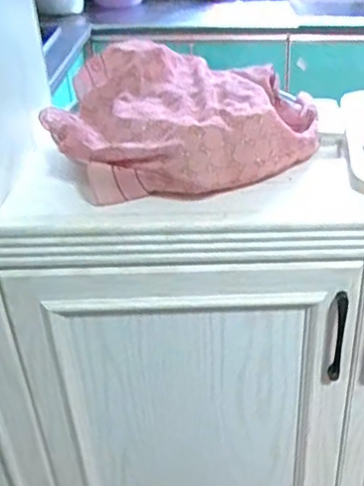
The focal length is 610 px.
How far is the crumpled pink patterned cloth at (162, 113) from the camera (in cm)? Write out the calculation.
Edge pixels: (41, 125), (311, 99)
Actual size ≈ 33.1 cm
Size in the image = √((311 - 41)² + (125 - 99)²) = 271 px
Depth = focal length · actual size / size in the image = 610 · 33.1 / 271 = 74.5 cm
